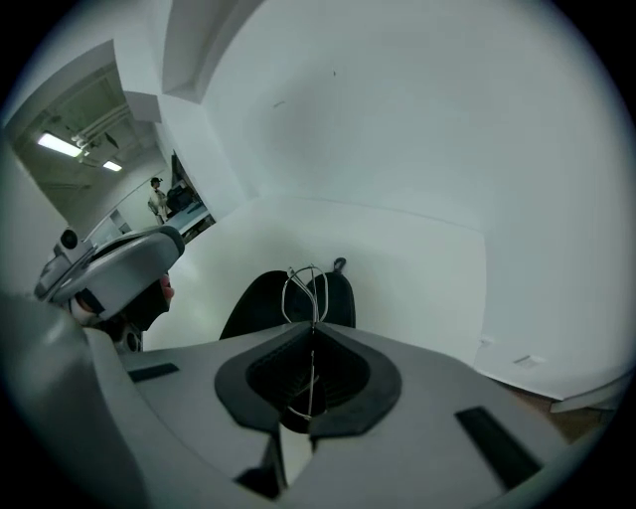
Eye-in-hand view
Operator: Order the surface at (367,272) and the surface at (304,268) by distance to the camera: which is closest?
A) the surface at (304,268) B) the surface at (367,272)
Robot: B
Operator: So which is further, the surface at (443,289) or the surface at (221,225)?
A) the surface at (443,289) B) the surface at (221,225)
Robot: B
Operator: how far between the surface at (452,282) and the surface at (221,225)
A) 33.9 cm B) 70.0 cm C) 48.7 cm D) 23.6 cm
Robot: B
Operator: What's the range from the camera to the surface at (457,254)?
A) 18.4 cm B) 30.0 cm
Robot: A
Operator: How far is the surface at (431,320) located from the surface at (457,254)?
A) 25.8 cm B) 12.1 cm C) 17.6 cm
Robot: B
